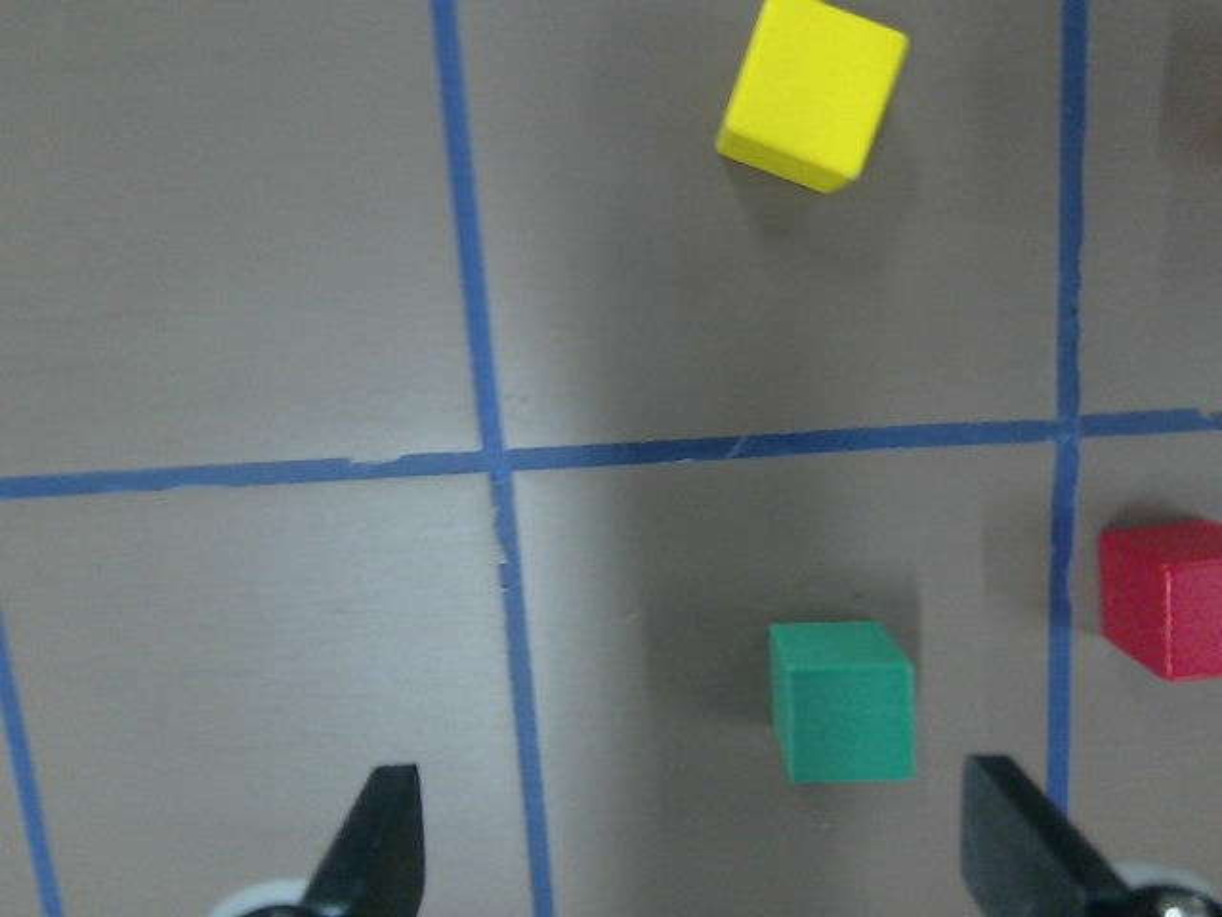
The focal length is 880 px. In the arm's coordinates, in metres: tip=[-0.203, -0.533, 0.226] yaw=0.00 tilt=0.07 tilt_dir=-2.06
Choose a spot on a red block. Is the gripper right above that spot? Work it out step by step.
Red block: at (1159, 572)
Where the gripper would land: (662, 507)
Error right in the image ≈ 0.190 m
Error up in the image ≈ -0.016 m
Image right, in the arm's axes = (cos(yaw), sin(yaw)) = (cos(0.00), sin(0.00)) = (1.000, 0.000)
Image up, in the arm's axes = (-sin(yaw), cos(yaw)) = (0.000, 1.000)
Move = error right × image right + error up × image up = 0.190 × (1.000, 0.000) + (-0.016) × (0.000, 1.000) = (0.190, -0.016) m
Goal = tip + move = (-0.203, -0.533) + (0.190, -0.016) = (-0.013, -0.549) m
Distance to move = √(0.190² + (-0.016)²) = 0.191 m
Lined up (within 0.02 m)? 0.191 ≥ 0.02, so no
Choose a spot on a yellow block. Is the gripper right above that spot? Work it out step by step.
Yellow block: at (821, 67)
Where the gripper would land: (662, 507)
Error right in the image ≈ 0.053 m
Error up in the image ≈ 0.166 m
Image right, in the arm's axes = (cos(yaw), sin(yaw)) = (cos(0.00), sin(0.00)) = (1.000, 0.000)
Image up, in the arm's axes = (-sin(yaw), cos(yaw)) = (0.000, 1.000)
Move = error right × image right + error up × image up = 0.053 × (1.000, 0.000) + 0.166 × (0.000, 1.000) = (0.053, 0.166) m
Goal = tip + move = (-0.203, -0.533) + (0.053, 0.166) = (-0.150, -0.367) m
Distance to move = √(0.053² + 0.166²) = 0.174 m
Lined up (within 0.02 m)? 0.174 ≥ 0.02, so no
